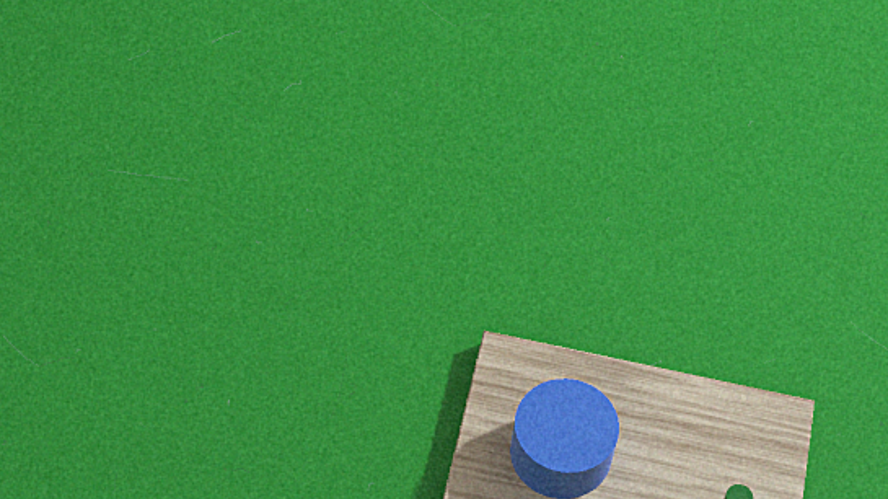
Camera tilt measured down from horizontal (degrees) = 57°
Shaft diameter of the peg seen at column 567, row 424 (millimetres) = 32 mm
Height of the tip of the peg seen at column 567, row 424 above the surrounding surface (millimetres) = 18 mm
